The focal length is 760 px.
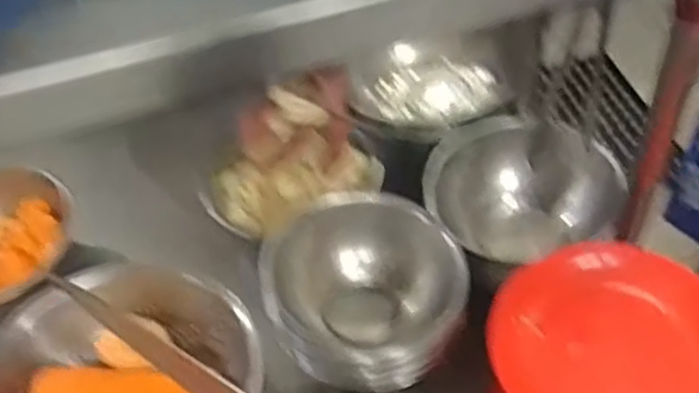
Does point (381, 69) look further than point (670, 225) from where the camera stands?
No

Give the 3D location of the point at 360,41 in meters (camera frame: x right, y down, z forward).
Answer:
(0.013, -0.158, 0.806)

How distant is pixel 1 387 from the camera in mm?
669

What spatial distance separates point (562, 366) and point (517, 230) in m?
0.232

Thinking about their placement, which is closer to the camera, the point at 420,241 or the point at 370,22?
the point at 420,241

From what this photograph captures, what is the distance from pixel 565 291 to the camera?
0.521 metres

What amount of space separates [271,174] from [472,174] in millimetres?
205

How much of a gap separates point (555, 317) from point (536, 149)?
18.7 centimetres

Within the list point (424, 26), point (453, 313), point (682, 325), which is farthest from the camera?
point (424, 26)

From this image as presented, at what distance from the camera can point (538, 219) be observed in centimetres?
69.9

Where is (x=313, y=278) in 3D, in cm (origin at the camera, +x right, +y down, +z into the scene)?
(-2.9, 6.7, 61.7)

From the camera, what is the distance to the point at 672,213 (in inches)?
66.79

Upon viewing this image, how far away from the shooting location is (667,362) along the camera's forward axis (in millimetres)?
498

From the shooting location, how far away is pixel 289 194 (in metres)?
0.767

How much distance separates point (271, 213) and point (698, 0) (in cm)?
45.2

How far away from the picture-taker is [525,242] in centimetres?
71.6

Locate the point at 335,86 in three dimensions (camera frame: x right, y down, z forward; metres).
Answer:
(-0.011, -0.099, 0.715)

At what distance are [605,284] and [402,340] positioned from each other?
18.6 cm

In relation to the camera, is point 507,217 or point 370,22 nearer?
point 507,217

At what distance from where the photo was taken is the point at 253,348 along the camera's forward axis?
623mm

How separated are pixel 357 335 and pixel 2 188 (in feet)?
1.317

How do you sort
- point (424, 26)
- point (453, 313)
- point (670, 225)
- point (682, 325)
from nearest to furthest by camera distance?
point (682, 325)
point (453, 313)
point (424, 26)
point (670, 225)

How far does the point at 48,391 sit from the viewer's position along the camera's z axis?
64.5 centimetres
